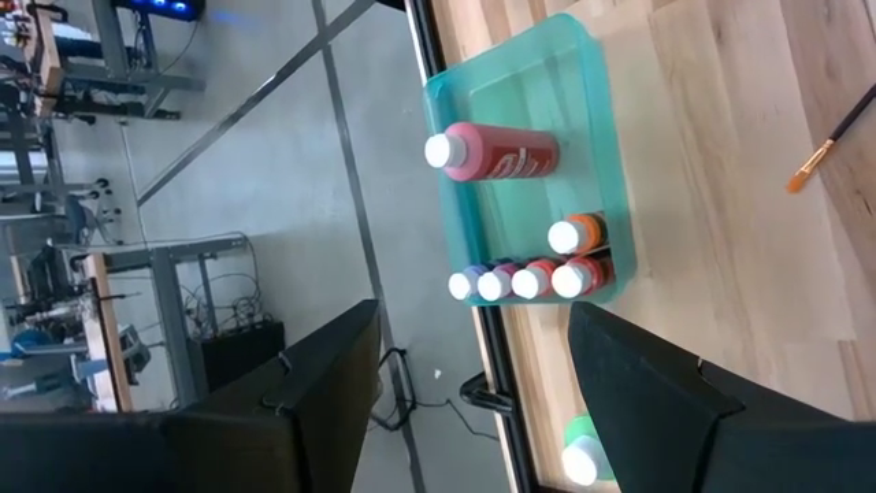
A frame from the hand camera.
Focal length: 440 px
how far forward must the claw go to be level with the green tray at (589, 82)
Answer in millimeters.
approximately 342 mm
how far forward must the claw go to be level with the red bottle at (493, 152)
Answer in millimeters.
approximately 286 mm
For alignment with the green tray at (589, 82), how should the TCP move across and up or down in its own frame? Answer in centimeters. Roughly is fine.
13 cm to the right, 6 cm up
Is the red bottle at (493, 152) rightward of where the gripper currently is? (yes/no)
yes
